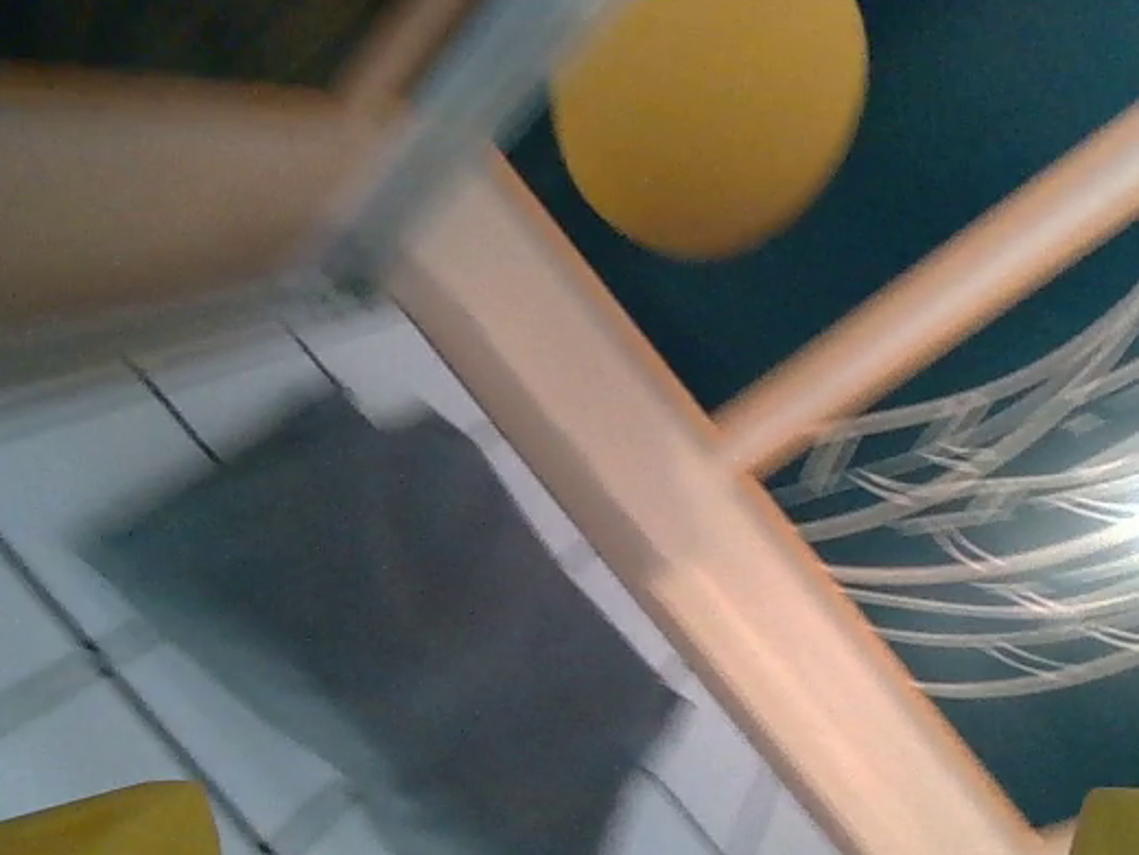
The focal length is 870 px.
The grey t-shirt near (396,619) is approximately 25 cm in width.
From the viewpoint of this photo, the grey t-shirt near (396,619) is 39 cm away.
